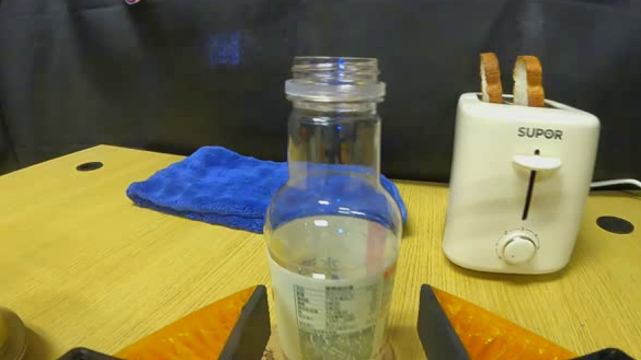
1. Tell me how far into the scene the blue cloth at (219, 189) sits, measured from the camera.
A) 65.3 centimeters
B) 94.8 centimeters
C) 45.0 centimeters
C) 45.0 centimeters
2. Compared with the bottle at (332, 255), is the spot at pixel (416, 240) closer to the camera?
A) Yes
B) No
B) No
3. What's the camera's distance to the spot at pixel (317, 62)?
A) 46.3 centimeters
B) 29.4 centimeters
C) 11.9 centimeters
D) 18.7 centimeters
C) 11.9 centimeters
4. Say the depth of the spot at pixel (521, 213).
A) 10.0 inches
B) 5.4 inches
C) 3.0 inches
A) 10.0 inches
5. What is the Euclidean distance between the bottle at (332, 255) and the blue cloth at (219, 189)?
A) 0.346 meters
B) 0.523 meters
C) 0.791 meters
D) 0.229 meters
A) 0.346 meters
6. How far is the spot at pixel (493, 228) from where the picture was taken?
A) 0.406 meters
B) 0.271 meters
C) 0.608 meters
B) 0.271 meters
